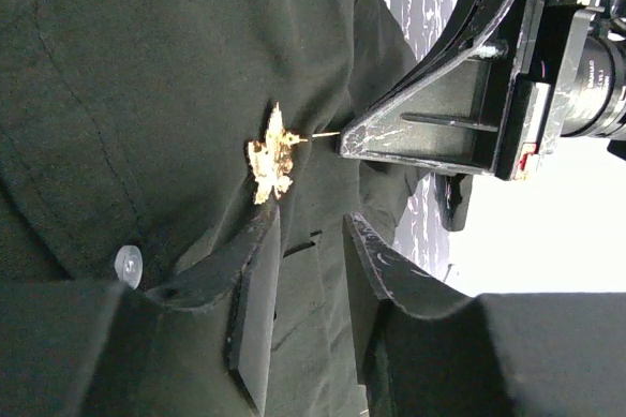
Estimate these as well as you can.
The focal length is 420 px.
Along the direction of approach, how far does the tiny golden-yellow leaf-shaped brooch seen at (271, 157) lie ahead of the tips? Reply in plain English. About 34 millimetres.
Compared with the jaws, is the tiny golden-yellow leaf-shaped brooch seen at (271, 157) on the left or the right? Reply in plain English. The answer is left.
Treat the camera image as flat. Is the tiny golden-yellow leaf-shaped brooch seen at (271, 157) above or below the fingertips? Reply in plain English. The tiny golden-yellow leaf-shaped brooch seen at (271, 157) appears above the fingertips in the camera image.
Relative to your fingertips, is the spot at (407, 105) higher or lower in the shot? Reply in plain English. The spot at (407, 105) is higher in the shot.
